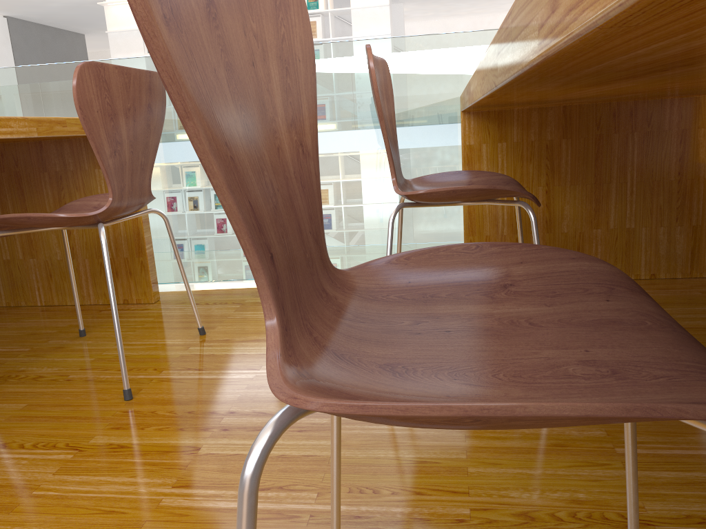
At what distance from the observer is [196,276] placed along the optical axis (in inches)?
84.6

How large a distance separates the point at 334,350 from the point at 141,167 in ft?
3.74

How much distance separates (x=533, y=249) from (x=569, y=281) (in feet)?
0.21

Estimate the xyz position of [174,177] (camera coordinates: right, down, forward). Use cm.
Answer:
(-60, -30, 207)

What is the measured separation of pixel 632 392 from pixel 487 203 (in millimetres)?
1068

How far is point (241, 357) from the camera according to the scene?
4.90 ft

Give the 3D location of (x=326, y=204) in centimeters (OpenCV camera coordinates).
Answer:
(-9, -20, 206)

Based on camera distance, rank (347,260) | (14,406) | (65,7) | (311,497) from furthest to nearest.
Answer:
(65,7) > (347,260) > (14,406) > (311,497)

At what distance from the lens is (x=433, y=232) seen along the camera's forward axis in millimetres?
2056

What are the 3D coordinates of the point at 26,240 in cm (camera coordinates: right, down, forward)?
(-110, -8, 206)

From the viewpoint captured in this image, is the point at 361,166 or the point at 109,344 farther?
the point at 361,166

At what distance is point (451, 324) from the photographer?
1.67ft

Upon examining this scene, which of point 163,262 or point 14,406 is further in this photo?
point 163,262

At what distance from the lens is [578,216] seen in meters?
1.93

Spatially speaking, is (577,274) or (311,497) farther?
(311,497)

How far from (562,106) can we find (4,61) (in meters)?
8.76

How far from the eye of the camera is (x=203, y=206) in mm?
2089

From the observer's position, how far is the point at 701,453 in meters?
0.95

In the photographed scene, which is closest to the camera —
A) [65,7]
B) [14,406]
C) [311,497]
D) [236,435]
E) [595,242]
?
[311,497]

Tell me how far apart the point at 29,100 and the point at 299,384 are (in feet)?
6.86

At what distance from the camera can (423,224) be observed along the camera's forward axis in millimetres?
2052

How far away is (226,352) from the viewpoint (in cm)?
154

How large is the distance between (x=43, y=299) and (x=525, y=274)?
1.94 m
